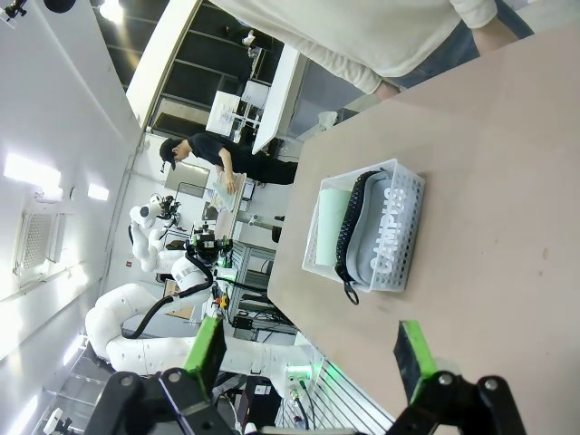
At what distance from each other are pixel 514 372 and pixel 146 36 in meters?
5.598

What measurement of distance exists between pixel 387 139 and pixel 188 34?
209.70 inches

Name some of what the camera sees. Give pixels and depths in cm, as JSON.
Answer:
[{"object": "basket", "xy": [408, 227], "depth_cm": 50.5}, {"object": "pouch", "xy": [385, 239], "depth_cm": 49.7}]

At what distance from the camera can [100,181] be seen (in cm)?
372.7

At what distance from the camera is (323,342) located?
27.59 inches

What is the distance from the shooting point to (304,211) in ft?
3.396

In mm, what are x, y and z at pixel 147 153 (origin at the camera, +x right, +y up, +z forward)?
(-2326, 1150, 4882)

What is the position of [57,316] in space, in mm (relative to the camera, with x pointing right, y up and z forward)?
(-2675, -1058, 2981)

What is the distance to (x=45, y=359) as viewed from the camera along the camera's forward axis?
2.648 metres

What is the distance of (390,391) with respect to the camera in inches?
18.04

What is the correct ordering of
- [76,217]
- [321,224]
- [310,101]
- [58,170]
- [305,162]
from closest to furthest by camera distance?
[321,224]
[305,162]
[310,101]
[58,170]
[76,217]

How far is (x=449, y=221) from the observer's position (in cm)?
44.4

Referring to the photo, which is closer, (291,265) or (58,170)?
(291,265)

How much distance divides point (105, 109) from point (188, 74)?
81.75 inches

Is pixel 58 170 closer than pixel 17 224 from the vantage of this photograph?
No

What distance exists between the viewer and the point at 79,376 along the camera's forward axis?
3193 millimetres

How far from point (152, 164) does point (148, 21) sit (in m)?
2.368

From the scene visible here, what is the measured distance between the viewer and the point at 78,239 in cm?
335.0
